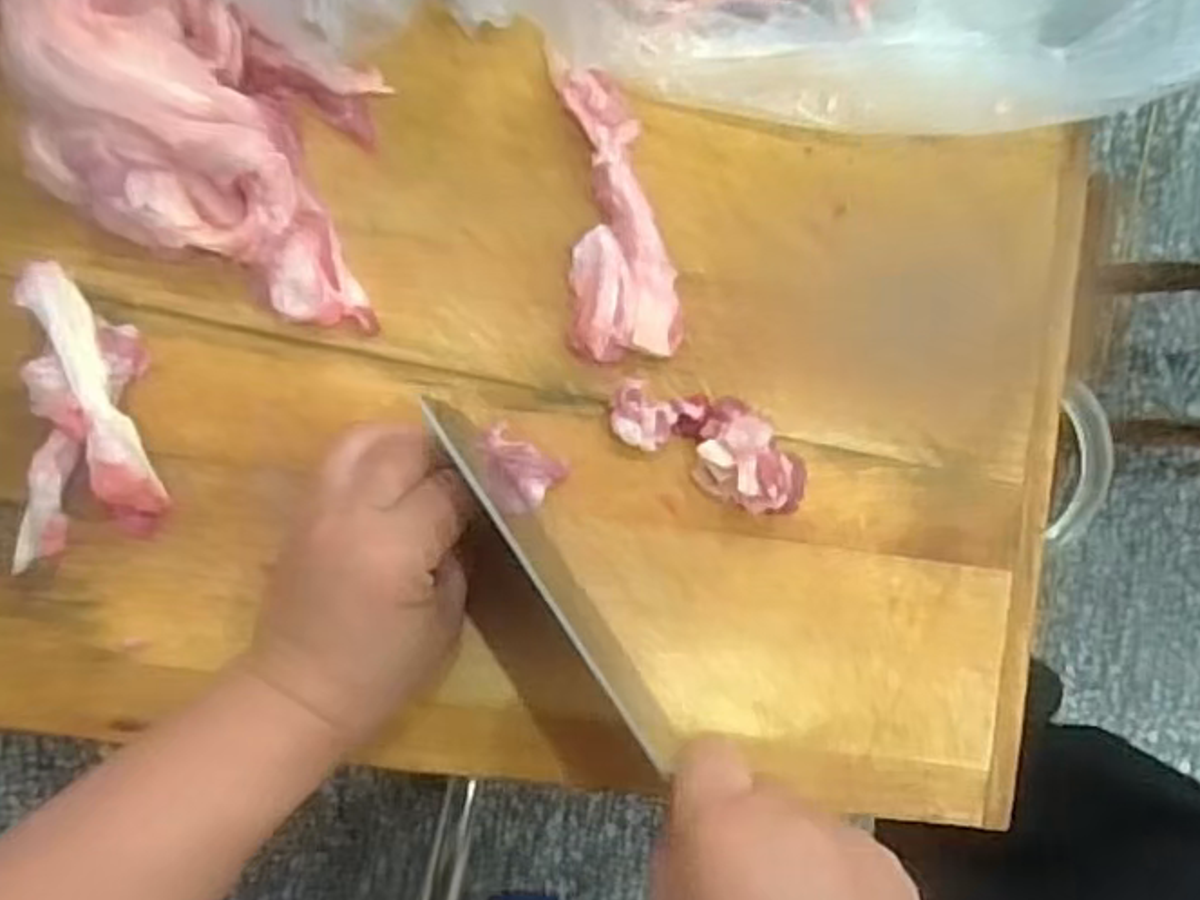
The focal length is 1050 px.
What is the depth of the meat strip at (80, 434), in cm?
42.3
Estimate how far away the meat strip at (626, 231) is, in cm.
44.2
